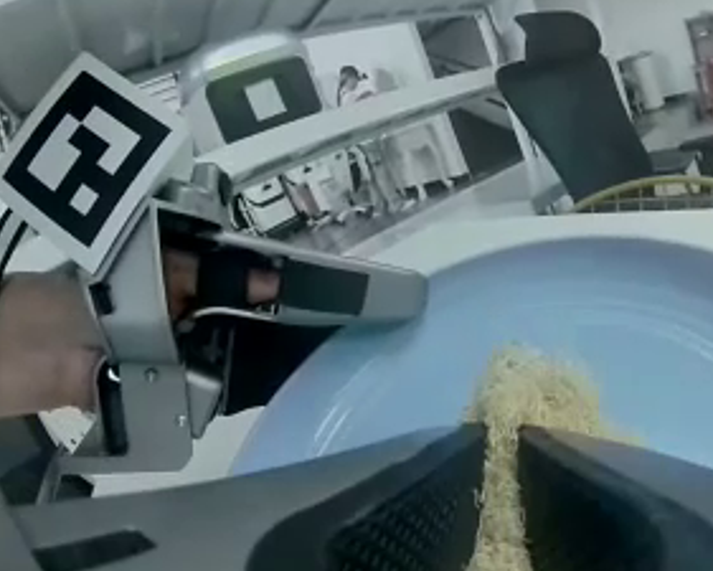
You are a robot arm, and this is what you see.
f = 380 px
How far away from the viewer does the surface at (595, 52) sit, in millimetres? Approx. 862 millimetres.
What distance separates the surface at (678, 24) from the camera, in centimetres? Approx. 280.7 centimetres.
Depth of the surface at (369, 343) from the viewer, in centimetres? Approx. 21.7 centimetres.
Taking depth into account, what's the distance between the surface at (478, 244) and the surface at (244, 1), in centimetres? Approx. 95.6 centimetres.
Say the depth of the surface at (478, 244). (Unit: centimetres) Approx. 50.2 centimetres.
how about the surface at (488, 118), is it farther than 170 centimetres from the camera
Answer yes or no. Yes.
